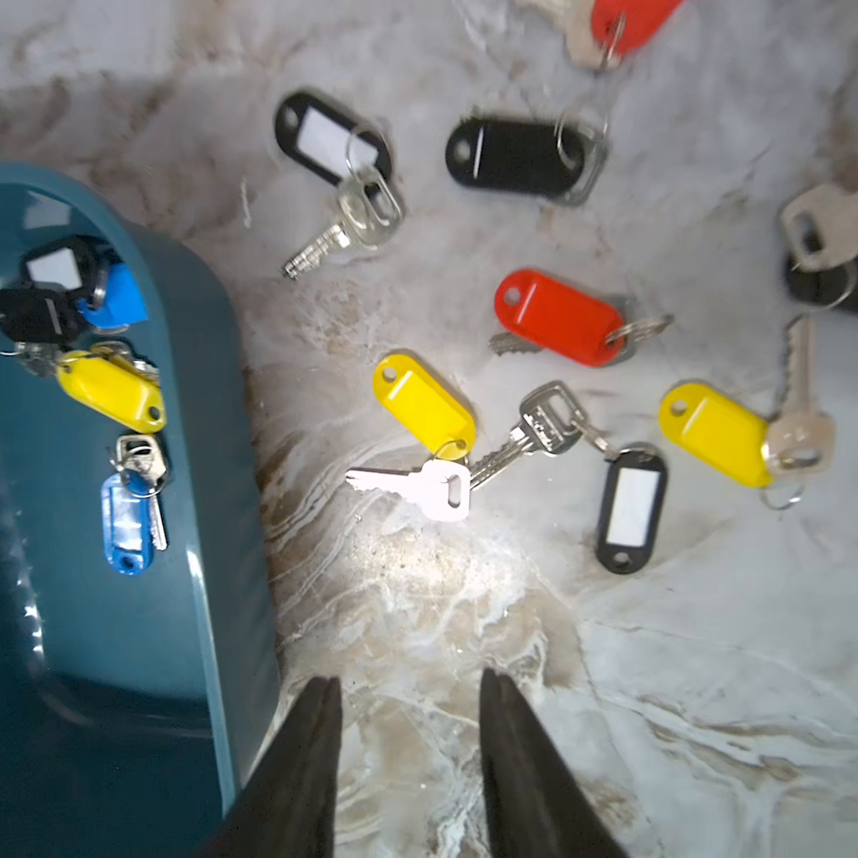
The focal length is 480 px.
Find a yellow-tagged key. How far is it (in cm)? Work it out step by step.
Position in the image: (415, 397)
Edge pixels: (380, 363), (470, 451)
Apparent size = sqrt((470 - 380)^2 + (451 - 363)^2) = 126 px
Real size: about 4.9 cm
Distance from the camera = focal length * real size / apparent size = 480 * 4.9 / 126 = 18.7 cm
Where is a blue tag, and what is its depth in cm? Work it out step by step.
Position in the image: (129, 546)
Edge pixels: (124, 484), (130, 575)
Apparent size = sqrt((130 - 124)^2 + (575 - 484)^2) = 91 px
Real size: about 4.2 cm
Distance from the camera = focal length * real size / apparent size = 480 * 4.2 / 91 = 22.2 cm
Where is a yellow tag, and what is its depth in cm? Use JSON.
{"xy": [109, 388], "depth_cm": 20.8}
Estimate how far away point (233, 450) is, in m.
0.182
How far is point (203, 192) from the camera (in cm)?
19.6
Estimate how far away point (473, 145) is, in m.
0.173
